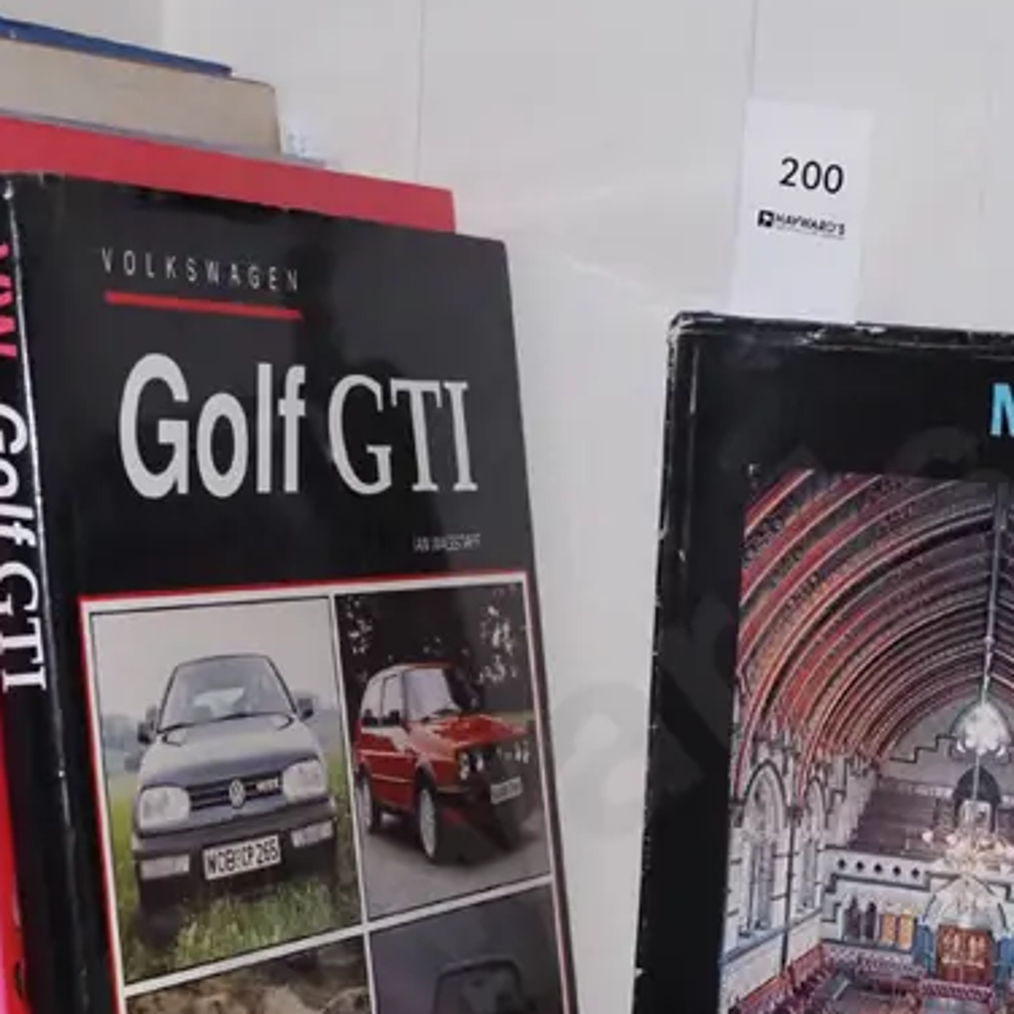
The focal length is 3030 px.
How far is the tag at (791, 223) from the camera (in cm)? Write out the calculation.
Endpoints: (810, 103), (792, 317)
Actual size ≈ 4.9 cm
Size in pixels = √((810 - 792)² + (317 - 103)²) = 215 px
Distance from the camera = focal length · actual size / size in pixels = 3030 · 4.9 / 215 = 69.1 cm
